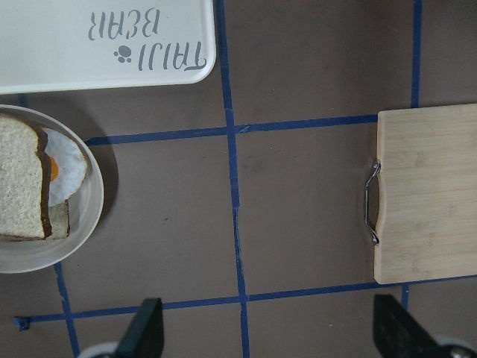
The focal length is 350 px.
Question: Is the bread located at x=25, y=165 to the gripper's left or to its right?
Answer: left

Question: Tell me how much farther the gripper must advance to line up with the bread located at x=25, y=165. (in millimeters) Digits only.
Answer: 229

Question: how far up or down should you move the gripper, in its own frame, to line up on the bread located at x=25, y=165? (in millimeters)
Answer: 47 up

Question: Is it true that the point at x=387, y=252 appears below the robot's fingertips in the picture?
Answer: no

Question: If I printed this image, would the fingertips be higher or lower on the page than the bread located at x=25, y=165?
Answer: lower

